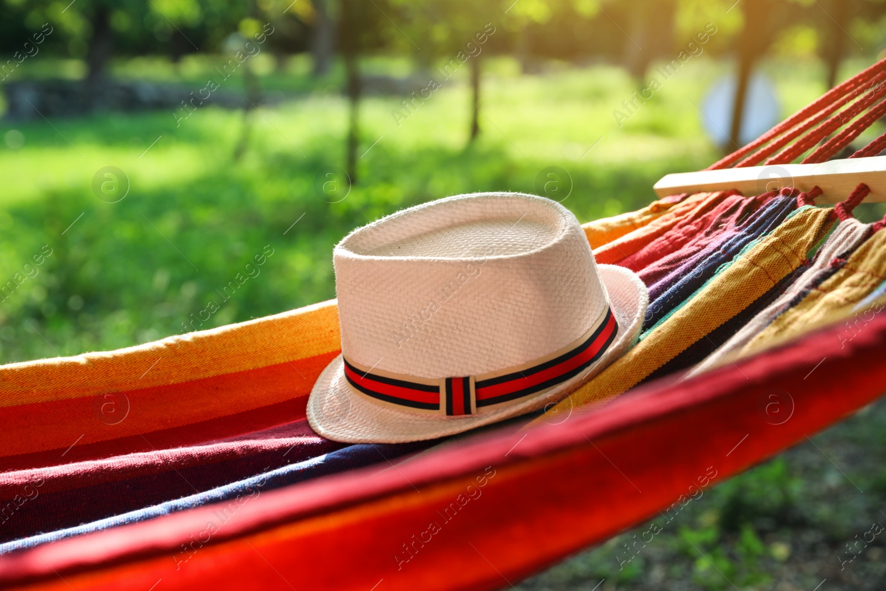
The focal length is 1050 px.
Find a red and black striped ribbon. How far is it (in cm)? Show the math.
Location: (482, 385)
Opposite edges: (354, 388), (607, 348)
Apparent span = √((607 - 354)² + (388 - 348)²) = 256 px
Actual span ≈ 18.8 cm
Depth = focal length · actual span / apparent span = 1050 · 18.8 / 256 = 77.1 cm
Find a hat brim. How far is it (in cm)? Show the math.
Location: (418, 427)
Opposite edges: (317, 432), (642, 320)
Apparent span = √((642 - 317)² + (432 - 320)²) = 344 px
Actual span ≈ 26.7 cm
Depth = focal length · actual span / apparent span = 1050 · 26.7 / 344 = 81.5 cm
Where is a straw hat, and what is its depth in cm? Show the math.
Location: (467, 318)
Opposite edges: (310, 395), (629, 270)
Apparent span = √((629 - 310)² + (395 - 270)²) = 343 px
Actual span ≈ 25.5 cm
Depth = focal length · actual span / apparent span = 1050 · 25.5 / 343 = 78.1 cm
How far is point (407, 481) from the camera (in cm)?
56.9
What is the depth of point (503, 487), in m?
0.582
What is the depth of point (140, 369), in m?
0.899
